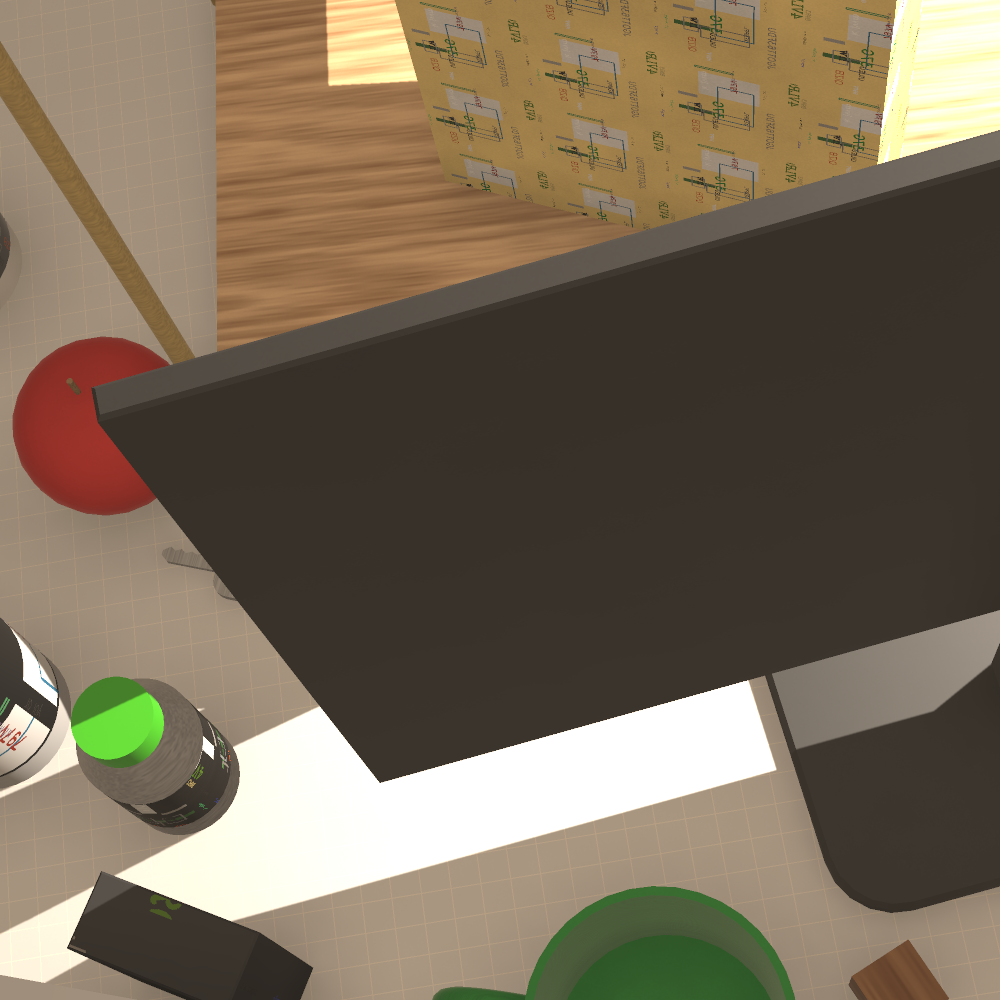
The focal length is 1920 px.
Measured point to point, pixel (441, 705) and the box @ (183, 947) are 5.1 in apart.
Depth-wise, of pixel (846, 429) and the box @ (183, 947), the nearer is pixel (846, 429).
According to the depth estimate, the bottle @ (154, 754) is 27.0 in from the camera.
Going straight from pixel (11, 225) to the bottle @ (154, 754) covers 11.7 in.
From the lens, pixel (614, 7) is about 26.4 in away.
